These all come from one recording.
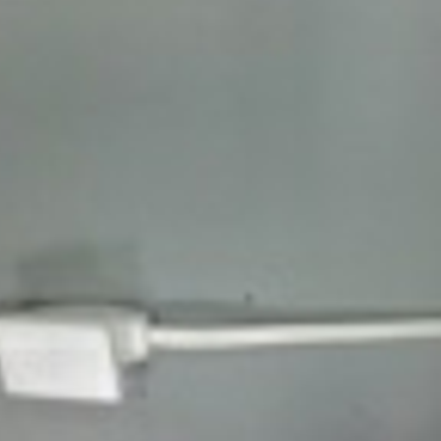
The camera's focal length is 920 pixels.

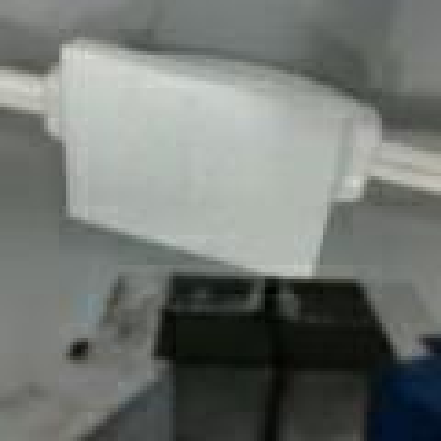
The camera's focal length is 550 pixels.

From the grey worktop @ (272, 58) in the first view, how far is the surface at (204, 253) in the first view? Approximately 76 millimeters.
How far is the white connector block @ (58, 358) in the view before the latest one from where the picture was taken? Around 332 millimeters.
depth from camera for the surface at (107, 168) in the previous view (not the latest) I'd estimate 338 millimeters.
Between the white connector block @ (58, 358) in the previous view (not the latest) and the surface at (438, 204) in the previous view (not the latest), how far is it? roughly 146 millimeters
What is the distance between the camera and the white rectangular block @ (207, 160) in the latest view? It's 85 millimeters away.
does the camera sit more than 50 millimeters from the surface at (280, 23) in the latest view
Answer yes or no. yes
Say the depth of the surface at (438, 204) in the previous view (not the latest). It's 330 millimeters away.
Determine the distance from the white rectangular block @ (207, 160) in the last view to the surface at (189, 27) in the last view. It comes to 29 millimeters.
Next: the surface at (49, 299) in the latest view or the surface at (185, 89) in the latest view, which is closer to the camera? Going with the surface at (185, 89) in the latest view.
